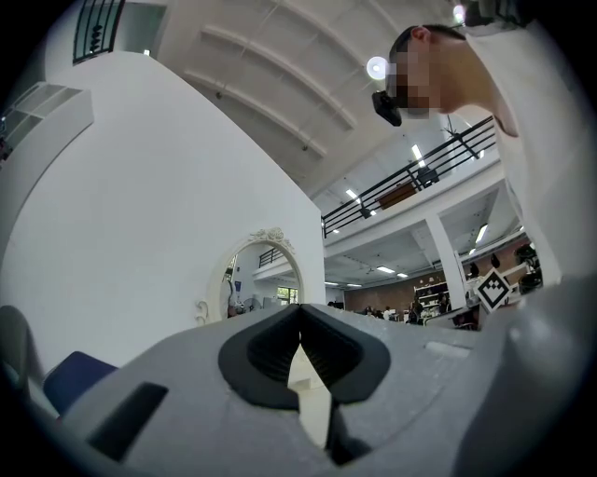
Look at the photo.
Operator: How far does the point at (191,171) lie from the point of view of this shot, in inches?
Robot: The estimated depth of the point at (191,171) from the camera is 24.0 in.
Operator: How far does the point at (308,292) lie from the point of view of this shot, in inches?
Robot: The estimated depth of the point at (308,292) from the camera is 32.9 in.
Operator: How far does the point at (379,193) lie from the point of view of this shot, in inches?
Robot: The estimated depth of the point at (379,193) from the camera is 115.7 in.
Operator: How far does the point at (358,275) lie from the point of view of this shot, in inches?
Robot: The estimated depth of the point at (358,275) from the camera is 211.1 in.
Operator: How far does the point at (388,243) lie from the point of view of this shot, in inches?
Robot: The estimated depth of the point at (388,243) from the camera is 129.2 in.
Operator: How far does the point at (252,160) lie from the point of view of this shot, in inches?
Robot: The estimated depth of the point at (252,160) from the camera is 37.0 in.
